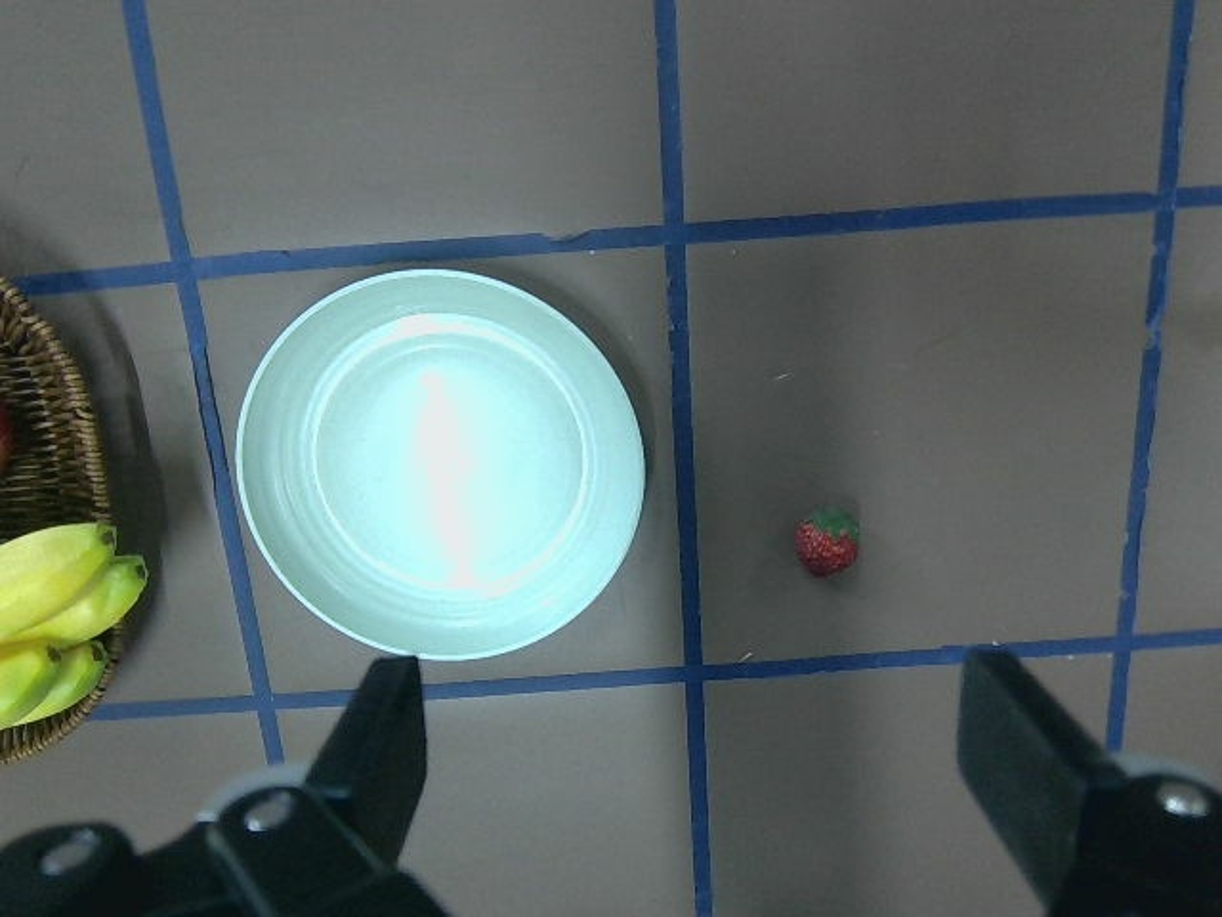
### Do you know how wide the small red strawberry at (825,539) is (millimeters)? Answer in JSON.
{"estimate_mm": 30}

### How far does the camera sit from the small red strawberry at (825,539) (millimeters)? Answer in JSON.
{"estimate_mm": 448}

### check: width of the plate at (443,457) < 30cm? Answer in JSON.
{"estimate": true}

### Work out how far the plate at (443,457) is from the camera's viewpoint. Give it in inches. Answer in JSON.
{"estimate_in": 17.8}

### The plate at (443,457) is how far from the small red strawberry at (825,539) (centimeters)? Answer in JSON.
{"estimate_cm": 19.7}

